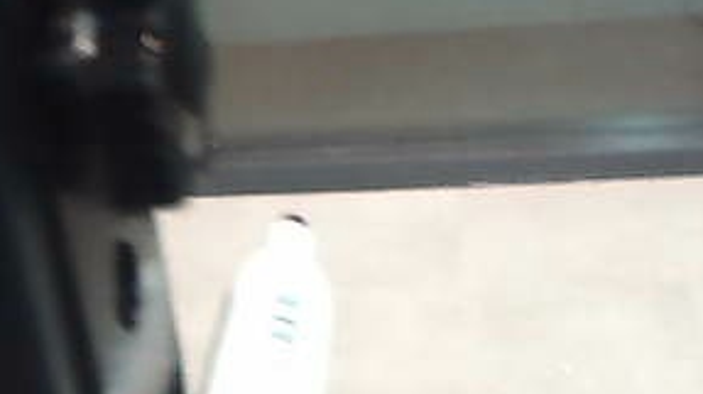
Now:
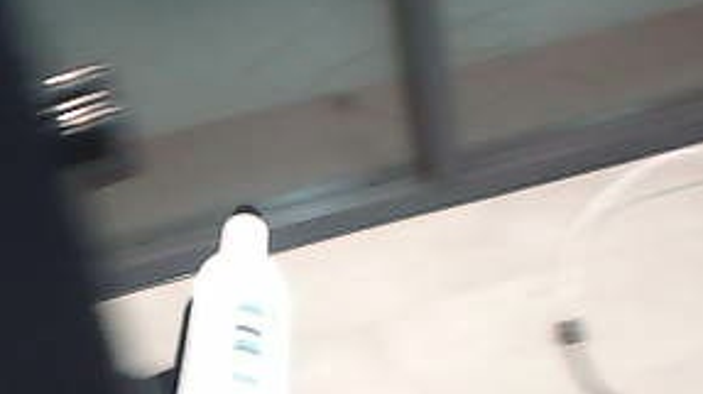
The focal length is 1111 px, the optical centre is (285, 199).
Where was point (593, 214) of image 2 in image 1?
out of view
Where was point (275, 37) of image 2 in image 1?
out of view
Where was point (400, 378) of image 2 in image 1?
[701, 352]
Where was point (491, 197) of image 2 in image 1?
out of view
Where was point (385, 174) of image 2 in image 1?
out of view
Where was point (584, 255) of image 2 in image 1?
out of view
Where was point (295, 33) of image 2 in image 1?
out of view
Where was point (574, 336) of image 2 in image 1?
out of view
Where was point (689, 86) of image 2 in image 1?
out of view
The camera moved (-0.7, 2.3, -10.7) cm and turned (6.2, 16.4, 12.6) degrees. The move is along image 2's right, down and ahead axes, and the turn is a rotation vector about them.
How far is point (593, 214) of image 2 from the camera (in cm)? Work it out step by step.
Match in image 1: out of view, so can't triangulate
Depth ≈ 205.7 cm
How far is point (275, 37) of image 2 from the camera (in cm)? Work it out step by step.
Match in image 1: out of view, so can't triangulate
Depth ≈ 197.9 cm
